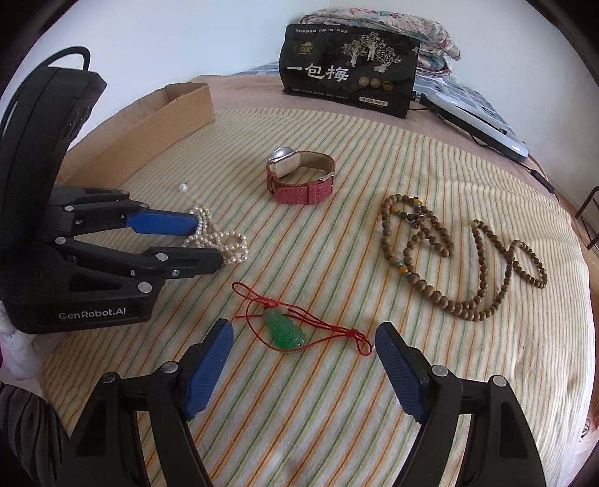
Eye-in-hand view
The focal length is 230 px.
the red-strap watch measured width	5.3 centimetres
